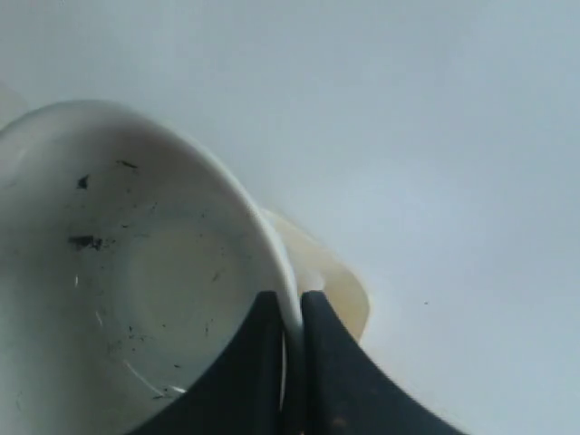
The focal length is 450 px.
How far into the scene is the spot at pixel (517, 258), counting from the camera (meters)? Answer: 0.350 m.
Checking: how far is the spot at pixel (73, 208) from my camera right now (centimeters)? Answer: 14.8 cm.
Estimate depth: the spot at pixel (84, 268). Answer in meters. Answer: 0.155 m.
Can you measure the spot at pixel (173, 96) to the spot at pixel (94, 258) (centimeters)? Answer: 36.9 cm.
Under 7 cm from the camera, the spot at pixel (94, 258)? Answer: No.
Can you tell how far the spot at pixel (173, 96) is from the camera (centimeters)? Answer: 49.4 cm.
